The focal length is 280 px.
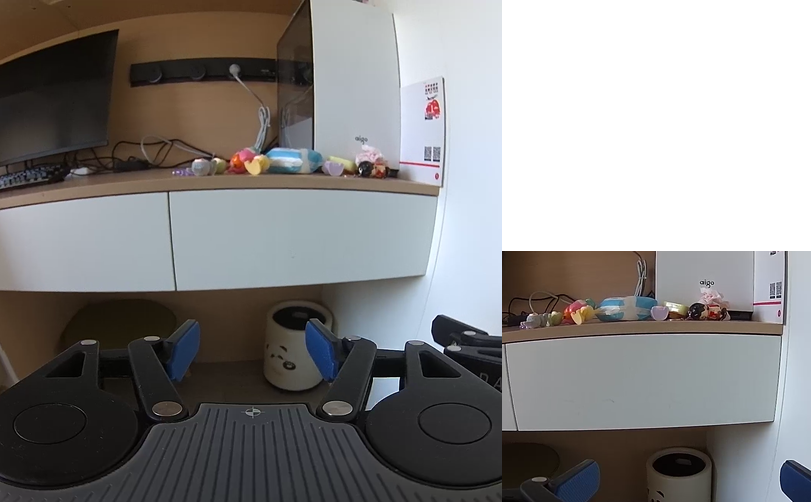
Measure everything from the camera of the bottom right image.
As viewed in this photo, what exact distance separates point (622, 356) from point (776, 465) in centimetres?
32.9

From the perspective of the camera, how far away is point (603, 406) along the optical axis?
0.46 metres

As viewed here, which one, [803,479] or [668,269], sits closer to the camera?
[803,479]

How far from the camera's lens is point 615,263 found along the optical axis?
2.997ft

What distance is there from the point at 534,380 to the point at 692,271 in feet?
1.20

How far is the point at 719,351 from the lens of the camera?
1.437ft

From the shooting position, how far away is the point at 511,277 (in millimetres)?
913

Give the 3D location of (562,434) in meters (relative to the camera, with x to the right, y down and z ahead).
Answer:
(-0.371, 0.218, 1.025)

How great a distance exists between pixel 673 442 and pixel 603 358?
0.70 m

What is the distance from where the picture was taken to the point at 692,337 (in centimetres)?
43.3

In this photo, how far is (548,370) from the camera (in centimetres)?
43.9

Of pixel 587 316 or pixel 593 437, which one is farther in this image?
pixel 593 437

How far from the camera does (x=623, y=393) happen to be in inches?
17.77

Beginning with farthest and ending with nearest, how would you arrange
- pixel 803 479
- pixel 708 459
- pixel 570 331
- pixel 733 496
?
1. pixel 708 459
2. pixel 733 496
3. pixel 570 331
4. pixel 803 479

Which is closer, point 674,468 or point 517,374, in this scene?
point 517,374

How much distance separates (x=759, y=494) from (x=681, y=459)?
1.680ft

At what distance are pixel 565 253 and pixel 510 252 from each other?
239 mm

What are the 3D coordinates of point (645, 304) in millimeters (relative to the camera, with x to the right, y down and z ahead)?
(-21, -131, 498)

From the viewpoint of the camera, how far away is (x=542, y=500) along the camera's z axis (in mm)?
75

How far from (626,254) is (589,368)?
2.048ft

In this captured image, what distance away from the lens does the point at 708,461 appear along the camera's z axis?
0.94 metres

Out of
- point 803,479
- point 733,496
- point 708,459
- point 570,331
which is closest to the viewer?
point 803,479

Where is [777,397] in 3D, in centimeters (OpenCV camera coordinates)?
(21.1, 3.5, 45.1)
